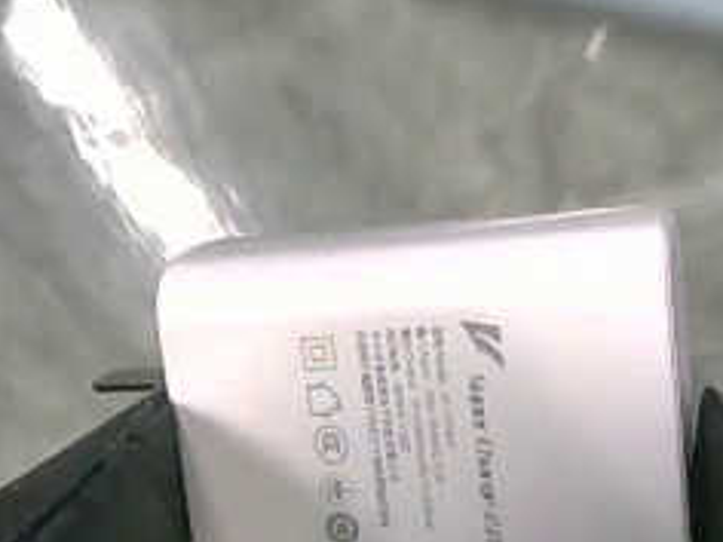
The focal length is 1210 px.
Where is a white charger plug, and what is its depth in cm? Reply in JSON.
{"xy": [436, 417], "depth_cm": 13.1}
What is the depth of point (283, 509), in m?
0.137
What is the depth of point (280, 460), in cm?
13.6
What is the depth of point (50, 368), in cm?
23.0
